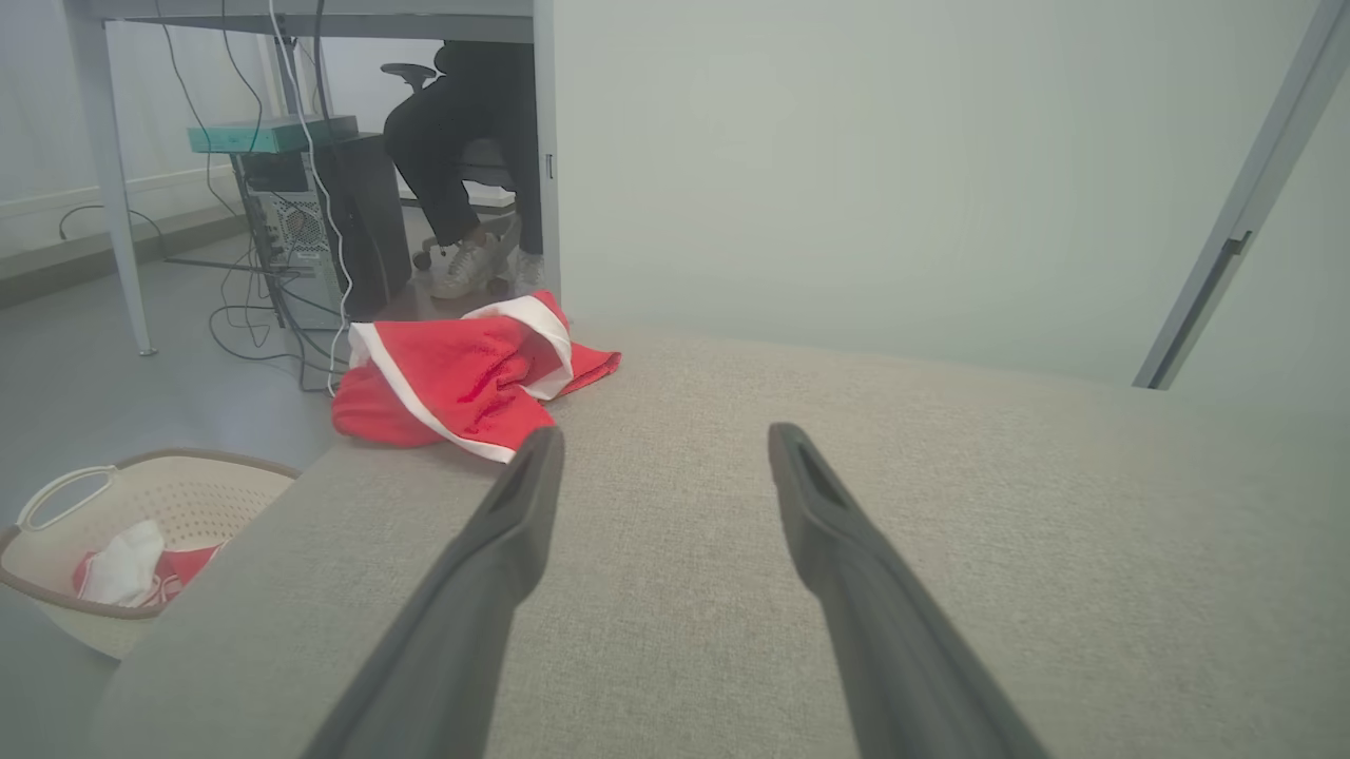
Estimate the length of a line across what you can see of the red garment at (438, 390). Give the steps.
Real span: about 23.0 cm
Edges: (332, 409), (620, 359)
Span in the image = sqrt((620 - 332)^2 + (409 - 359)^2) = 292 px
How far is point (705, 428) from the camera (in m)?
0.390
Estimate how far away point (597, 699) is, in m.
0.227
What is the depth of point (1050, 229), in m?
0.746
